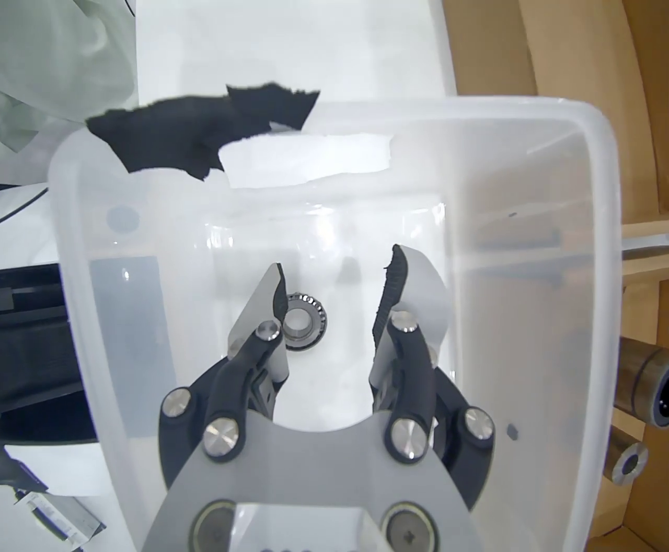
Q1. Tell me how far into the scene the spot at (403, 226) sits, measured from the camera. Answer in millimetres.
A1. Looks like 177 millimetres.

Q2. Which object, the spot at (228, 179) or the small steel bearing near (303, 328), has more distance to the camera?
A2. The small steel bearing near (303, 328) is the farther one.

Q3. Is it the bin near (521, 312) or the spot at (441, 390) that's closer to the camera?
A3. The spot at (441, 390) is nearer the lens.

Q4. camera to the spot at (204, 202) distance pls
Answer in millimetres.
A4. 166 millimetres or so.

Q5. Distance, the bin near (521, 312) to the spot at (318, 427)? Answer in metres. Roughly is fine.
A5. Roughly 0.15 metres in a straight line.

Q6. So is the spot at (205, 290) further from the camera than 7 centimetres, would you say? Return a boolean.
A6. true

